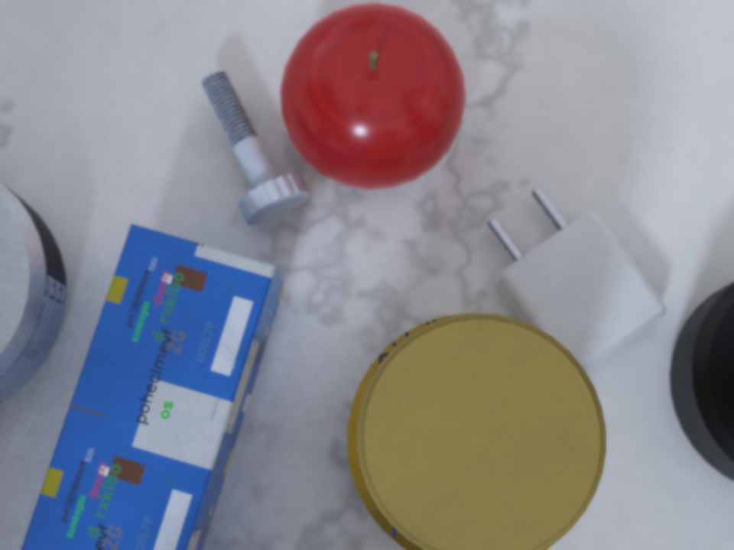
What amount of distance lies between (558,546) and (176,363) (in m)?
0.14

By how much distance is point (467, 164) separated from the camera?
0.41m

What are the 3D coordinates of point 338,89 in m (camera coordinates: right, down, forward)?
(-0.009, -0.057, 0.353)

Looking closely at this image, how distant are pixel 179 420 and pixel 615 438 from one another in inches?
5.80

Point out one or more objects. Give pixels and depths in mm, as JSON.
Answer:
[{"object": "jar", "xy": [476, 436], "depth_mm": 276}]

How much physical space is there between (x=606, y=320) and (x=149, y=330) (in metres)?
0.15

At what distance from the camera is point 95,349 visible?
354 millimetres

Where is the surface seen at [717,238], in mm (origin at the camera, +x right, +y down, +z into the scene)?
(123, -13, 401)

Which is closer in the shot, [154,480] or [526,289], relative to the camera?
[154,480]

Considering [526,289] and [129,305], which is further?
[526,289]

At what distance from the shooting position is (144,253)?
359mm

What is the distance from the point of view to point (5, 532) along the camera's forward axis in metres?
0.38

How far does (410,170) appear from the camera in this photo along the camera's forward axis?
368 millimetres

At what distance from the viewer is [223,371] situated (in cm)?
35.2

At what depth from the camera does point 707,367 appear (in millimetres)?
358

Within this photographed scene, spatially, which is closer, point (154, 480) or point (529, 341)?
point (529, 341)

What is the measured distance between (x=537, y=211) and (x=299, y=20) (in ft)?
0.36

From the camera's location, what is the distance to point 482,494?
27.4 centimetres
